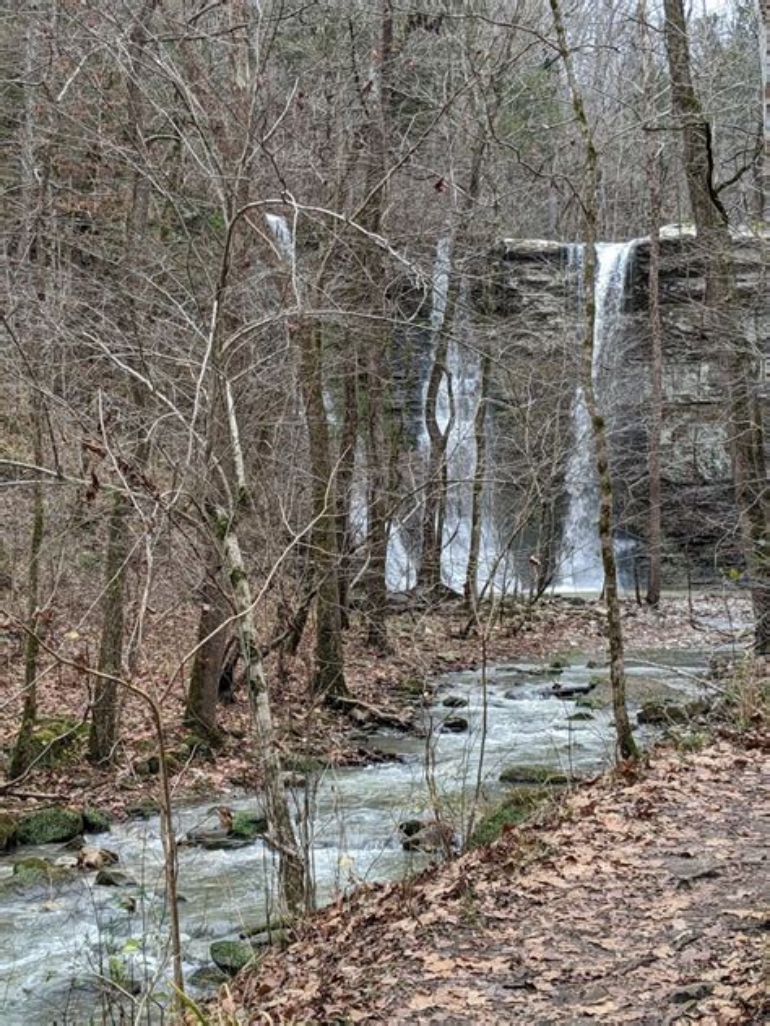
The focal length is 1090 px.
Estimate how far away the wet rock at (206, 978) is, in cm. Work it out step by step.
Edges: (186, 978), (227, 978)
Real span ≈ 21.9 cm
Span in pixels = 227 - 186 = 41 px
Distance = focal length × real span / span in pixels = 1090 × 21.9 / 41 = 582.2 cm
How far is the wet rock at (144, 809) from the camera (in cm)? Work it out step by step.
Edges: (125, 811), (159, 807)
Real span ≈ 27.7 cm
Span in pixels = √((159 - 125)² + (811 - 807)²) = 34 px
Distance = focal length × real span / span in pixels = 1090 × 27.7 / 34 = 888.0 cm
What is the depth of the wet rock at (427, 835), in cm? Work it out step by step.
Edges: (400, 835), (455, 835)
Real span ≈ 36.1 cm
Span in pixels = 455 - 400 = 55 px
Distance = focal length × real span / span in pixels = 1090 × 36.1 / 55 = 715.4 cm
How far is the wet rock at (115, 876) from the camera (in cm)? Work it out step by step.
Edges: (94, 879), (136, 882)
Real span ≈ 27.7 cm
Span in pixels = √((136 - 94)² + (882 - 879)²) = 42 px
Distance = focal length × real span / span in pixels = 1090 × 27.7 / 42 = 718.9 cm
